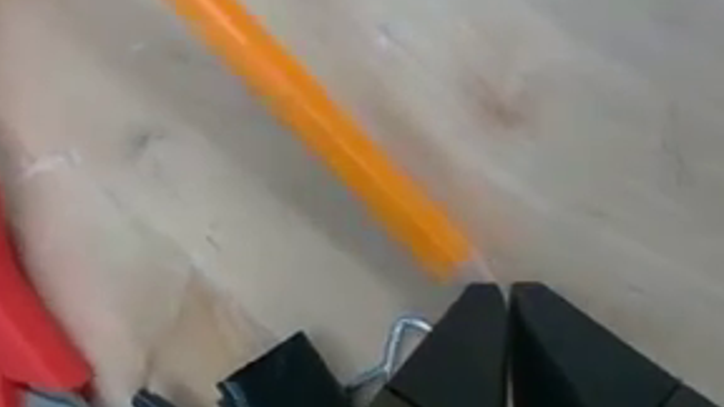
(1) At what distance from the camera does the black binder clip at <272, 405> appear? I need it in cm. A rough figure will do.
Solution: I'd estimate 12 cm.
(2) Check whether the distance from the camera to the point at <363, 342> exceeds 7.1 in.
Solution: No.
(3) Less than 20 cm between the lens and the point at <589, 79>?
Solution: Yes.
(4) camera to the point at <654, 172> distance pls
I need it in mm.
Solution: It's roughly 95 mm from the lens.
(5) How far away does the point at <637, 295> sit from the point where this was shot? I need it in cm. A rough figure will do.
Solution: Depth: 10 cm.
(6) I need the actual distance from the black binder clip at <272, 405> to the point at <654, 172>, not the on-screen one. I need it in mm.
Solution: That's roughly 64 mm.
